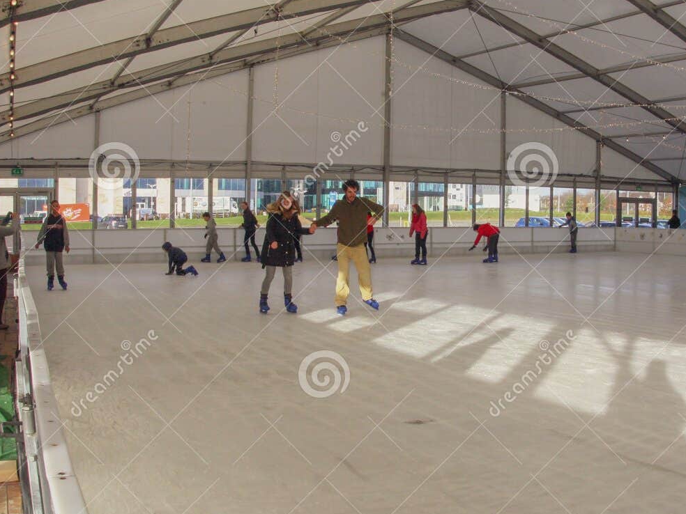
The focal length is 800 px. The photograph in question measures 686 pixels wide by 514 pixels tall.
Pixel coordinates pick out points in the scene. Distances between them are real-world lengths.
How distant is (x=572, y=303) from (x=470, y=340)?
4.07 m

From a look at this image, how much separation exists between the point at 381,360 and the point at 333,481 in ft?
10.7

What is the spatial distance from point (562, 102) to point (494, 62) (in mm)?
2840

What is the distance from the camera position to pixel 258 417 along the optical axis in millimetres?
5603

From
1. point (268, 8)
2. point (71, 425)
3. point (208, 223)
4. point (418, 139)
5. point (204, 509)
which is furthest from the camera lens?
point (418, 139)

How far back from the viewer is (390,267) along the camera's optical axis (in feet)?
63.3

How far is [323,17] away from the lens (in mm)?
18122

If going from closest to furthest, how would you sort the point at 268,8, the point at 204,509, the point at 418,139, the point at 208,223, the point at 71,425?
the point at 204,509 < the point at 71,425 < the point at 268,8 < the point at 208,223 < the point at 418,139

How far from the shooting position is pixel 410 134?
82.4ft

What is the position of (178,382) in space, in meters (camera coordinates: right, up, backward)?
(-1.34, -1.03, -6.75)

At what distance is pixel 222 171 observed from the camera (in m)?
22.7

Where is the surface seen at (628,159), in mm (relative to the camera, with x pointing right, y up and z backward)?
(10720, 3669, -29332)

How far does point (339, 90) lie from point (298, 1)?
9128mm

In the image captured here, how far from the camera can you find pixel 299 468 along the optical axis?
4.51 m

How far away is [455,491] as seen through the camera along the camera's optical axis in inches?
161

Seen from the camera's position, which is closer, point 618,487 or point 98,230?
point 618,487

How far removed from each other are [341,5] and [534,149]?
13.6 meters

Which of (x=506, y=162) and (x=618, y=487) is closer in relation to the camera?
(x=618, y=487)

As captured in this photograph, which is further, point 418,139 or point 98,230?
point 418,139

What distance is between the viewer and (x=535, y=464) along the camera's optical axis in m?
4.48

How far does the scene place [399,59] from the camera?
24.4 metres

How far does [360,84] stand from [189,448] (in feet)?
66.0

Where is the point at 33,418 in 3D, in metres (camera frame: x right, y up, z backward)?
(-1.04, -0.55, -2.82)
